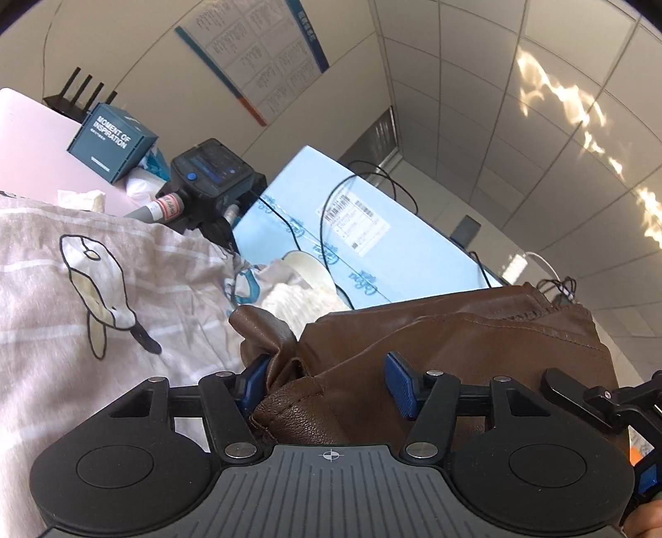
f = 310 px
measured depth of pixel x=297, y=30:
5.1 feet
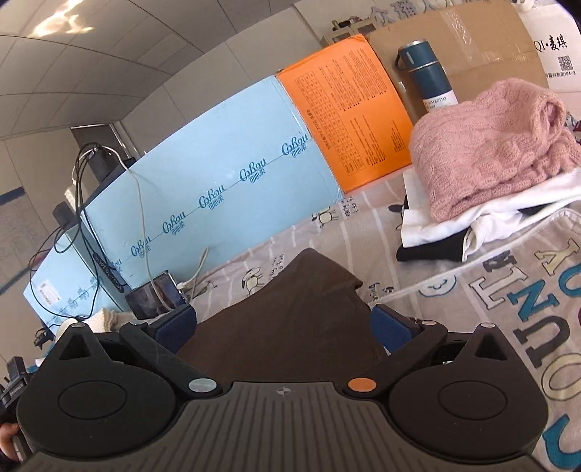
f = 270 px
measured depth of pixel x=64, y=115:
7.0 feet
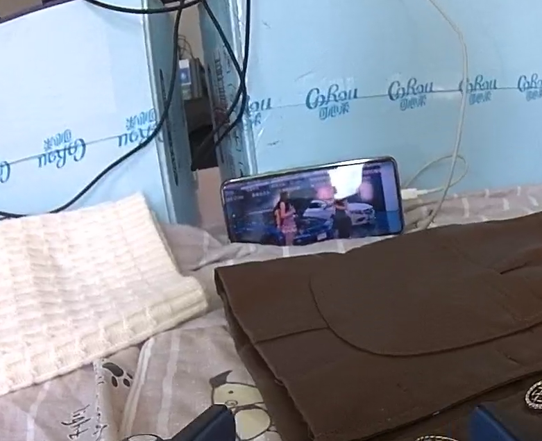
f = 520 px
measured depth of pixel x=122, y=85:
1.5 feet
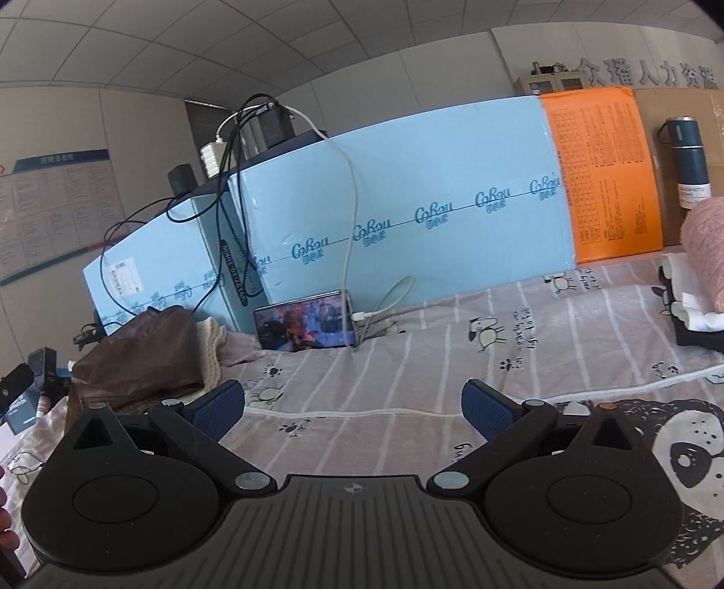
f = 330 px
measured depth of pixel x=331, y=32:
8.1 feet
